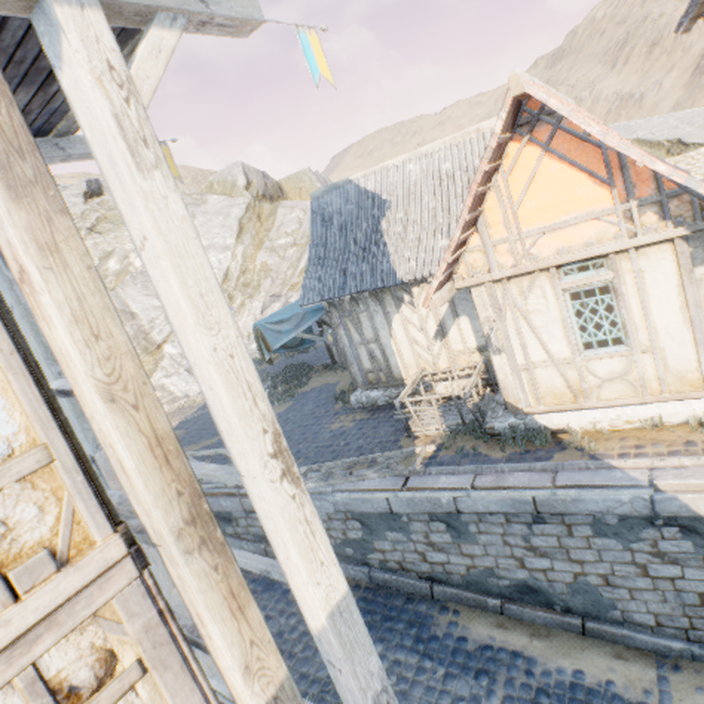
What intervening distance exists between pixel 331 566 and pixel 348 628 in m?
0.46

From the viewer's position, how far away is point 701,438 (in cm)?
746

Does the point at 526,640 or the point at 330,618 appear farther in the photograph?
the point at 526,640

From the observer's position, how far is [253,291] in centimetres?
3407

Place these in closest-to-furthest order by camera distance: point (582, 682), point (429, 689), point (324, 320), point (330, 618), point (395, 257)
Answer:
point (330, 618), point (582, 682), point (429, 689), point (395, 257), point (324, 320)

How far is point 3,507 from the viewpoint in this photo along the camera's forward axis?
235 cm

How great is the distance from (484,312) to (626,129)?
92.2 ft

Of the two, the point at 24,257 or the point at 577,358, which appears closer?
the point at 24,257

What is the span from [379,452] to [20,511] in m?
9.35

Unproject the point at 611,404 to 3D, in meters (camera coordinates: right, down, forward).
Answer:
(4.87, 0.97, 8.58)

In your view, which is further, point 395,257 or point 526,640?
point 395,257

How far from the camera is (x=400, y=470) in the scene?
9752mm

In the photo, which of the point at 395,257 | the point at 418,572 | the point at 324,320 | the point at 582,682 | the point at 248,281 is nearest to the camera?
the point at 582,682

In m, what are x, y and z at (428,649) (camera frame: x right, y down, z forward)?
(1.44, 5.36, 9.05)

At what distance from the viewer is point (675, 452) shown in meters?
7.44

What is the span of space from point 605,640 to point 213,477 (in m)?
8.24

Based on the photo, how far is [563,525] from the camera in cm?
793

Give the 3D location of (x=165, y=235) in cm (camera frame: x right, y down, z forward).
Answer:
(-103, -67, 273)

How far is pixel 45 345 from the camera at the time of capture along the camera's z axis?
15.6 feet

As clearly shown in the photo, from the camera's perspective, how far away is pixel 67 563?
251 cm

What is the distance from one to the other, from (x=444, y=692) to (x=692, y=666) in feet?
13.1

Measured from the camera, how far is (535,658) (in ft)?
27.5

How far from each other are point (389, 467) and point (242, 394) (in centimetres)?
775
